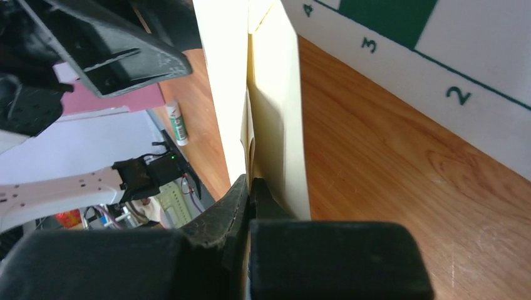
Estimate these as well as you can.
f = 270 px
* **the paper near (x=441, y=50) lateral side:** right
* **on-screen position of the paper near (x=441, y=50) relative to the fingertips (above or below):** above
